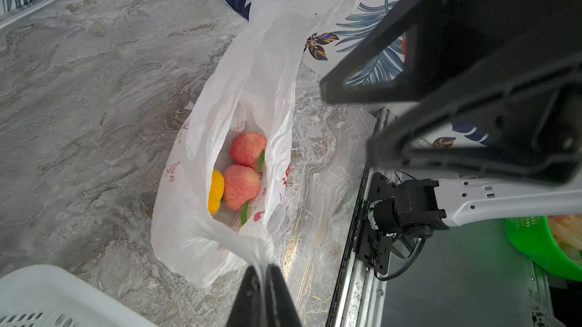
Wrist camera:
Tell me how to nudge the arm so it's aiming right at the white perforated basket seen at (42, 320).
9.8in to the left, 7.7in down
Please find the distance between the peach seen at (243, 182) and the gripper's fingertips.
10.5in
Could you estimate how far the white perforated basket is from the camera?
10.4in
